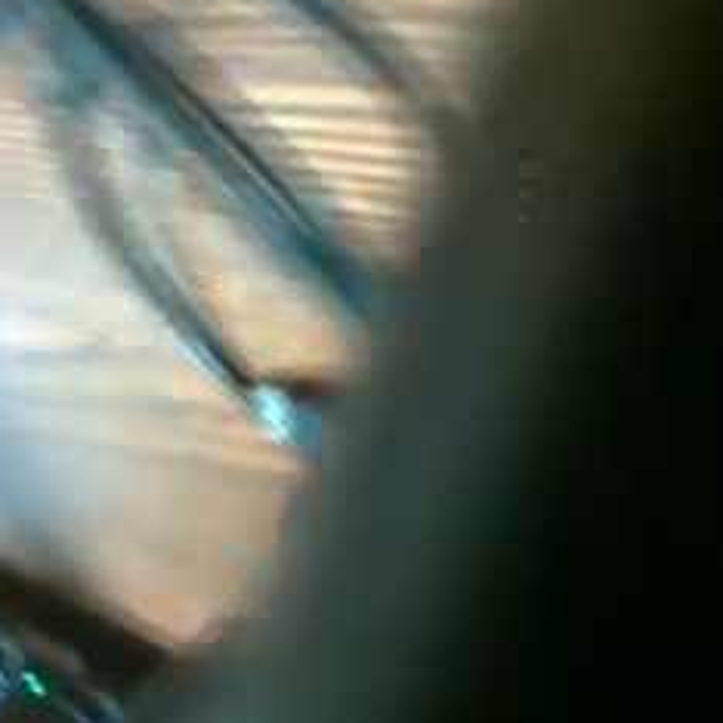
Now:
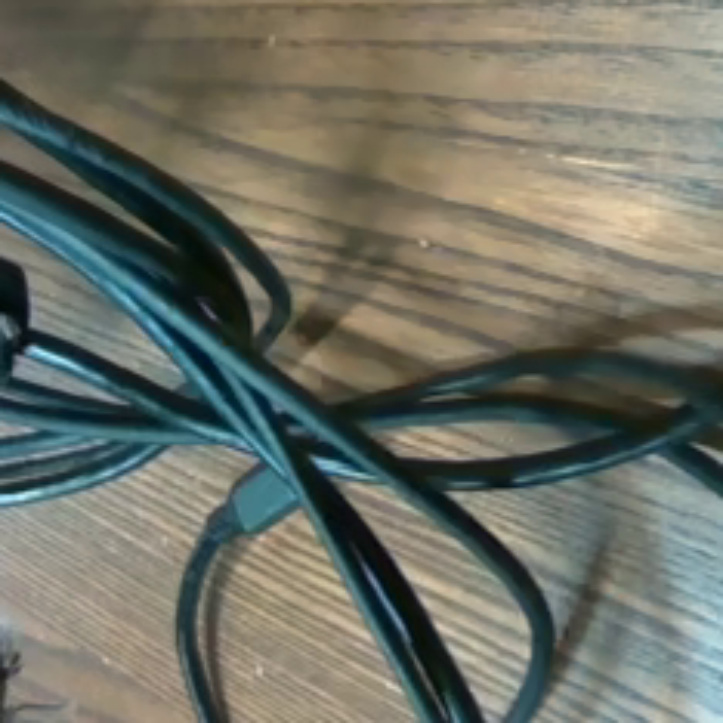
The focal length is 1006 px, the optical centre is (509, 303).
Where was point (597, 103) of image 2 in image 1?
out of view
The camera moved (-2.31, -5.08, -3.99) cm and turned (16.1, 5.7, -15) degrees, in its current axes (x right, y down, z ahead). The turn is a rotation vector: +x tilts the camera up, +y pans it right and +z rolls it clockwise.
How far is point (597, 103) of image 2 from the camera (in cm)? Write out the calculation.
Same point in image 1: out of view, so can't triangulate
Estimated depth ~ 14.6 cm
